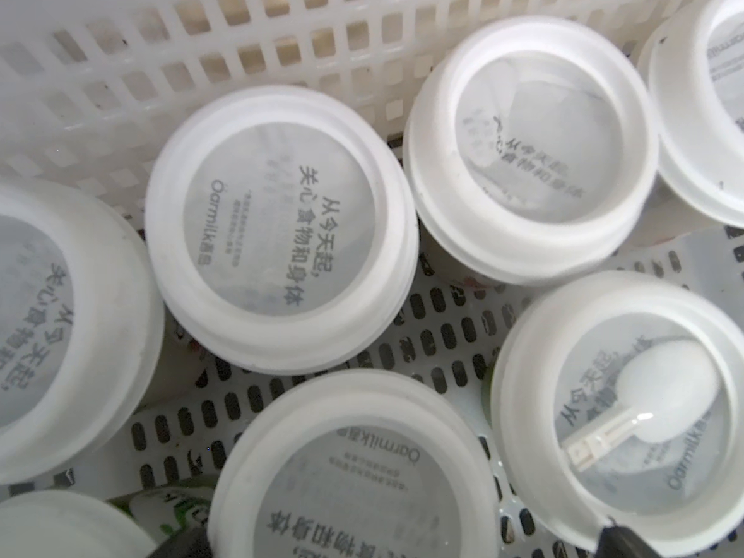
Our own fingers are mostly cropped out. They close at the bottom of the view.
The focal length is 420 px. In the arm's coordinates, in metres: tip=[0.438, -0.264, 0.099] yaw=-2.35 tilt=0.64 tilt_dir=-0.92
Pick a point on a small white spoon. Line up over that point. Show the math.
Small white spoon: pixel (669, 380)
Spot straight below the gripper: (405, 544)
Error right in the image ≈ 0.070 m
Error up in the image ≈ 0.036 m
Image right, in the arm's axes = (cos(yaw), sin(yaw)) = (cos(-2.35), sin(-2.35)) = (-0.703, -0.711)
Image up, in the arm's axes = (-sin(yaw), cos(yaw)) = (0.711, -0.703)
Move = error right × image right + error up × image up = 0.070 × (-0.703, -0.711) + 0.036 × (0.711, -0.703) = (-0.024, -0.075) m
New position = tip + move = (0.438, -0.264) + (-0.024, -0.075) = (0.414, -0.339) m
Distance to move = √((-0.024)² + (-0.075)²) = 0.079 m
Lined up already (within 0.02 m)? 0.079 ≥ 0.02, so no
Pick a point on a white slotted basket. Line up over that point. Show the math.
White slotted basket: pixel (9, 60)
Spot straight below the gripper: (405, 544)
Error right in the image ≈ -0.094 m
Error up in the image ≈ 0.105 m
Image right, in the arm's axes = (cos(yaw), sin(yaw)) = (cos(-2.35), sin(-2.35)) = (-0.703, -0.711)
Image up, in the arm's axes = (-sin(yaw), cos(yaw)) = (0.711, -0.703)
Move = error right × image right + error up × image up = -0.094 × (-0.703, -0.711) + 0.105 × (0.711, -0.703) = (0.141, -0.007) m
New position = tip + move = (0.438, -0.264) + (0.141, -0.007) = (0.579, -0.271) m
Distance to move = √(0.141² + (-0.007)²) = 0.141 m
Lined up already (within 0.02 m)? 0.141 ≥ 0.02, so no
